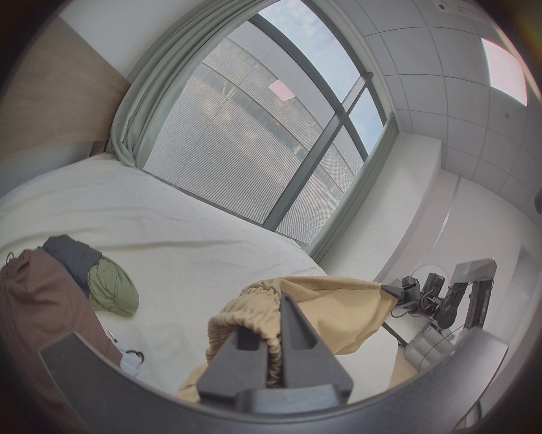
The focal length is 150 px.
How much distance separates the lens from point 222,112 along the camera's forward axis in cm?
97.0

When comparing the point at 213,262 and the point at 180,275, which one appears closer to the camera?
the point at 180,275

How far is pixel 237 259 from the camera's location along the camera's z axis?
65.7cm

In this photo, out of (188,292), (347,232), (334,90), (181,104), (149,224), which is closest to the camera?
(188,292)

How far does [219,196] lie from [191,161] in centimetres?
39.1

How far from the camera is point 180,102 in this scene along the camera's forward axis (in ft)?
2.568

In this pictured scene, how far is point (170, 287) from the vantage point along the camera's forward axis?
313 mm

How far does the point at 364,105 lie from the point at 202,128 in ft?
6.940

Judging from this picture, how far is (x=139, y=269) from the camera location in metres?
0.288

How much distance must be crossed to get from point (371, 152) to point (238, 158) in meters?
1.868

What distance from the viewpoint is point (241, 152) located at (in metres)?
1.201

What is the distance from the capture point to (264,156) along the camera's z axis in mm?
1317

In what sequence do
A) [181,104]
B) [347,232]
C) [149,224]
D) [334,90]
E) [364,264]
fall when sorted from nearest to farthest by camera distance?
[149,224], [181,104], [334,90], [364,264], [347,232]

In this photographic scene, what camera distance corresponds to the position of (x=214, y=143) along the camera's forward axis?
1.062 metres

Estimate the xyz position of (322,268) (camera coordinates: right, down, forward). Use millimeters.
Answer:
(782, 768, 2066)

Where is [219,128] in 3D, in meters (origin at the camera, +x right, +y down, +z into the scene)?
(-0.409, -0.703, 1.023)

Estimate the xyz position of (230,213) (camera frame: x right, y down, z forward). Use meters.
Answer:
(-0.394, -0.037, 1.412)

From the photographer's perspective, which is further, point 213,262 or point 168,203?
point 168,203

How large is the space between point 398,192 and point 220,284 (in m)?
2.395

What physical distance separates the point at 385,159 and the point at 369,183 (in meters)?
0.576

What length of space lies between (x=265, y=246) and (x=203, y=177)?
0.762 metres

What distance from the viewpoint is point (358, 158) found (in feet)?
5.944

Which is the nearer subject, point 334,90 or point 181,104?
point 181,104
